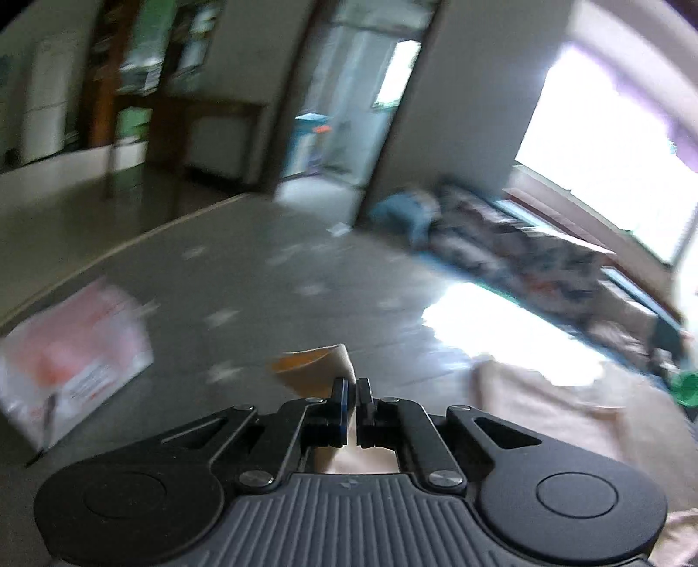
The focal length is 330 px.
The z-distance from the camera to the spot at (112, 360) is 0.18 m.
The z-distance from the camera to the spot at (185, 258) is 0.36 m.
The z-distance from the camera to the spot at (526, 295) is 1.59 m.
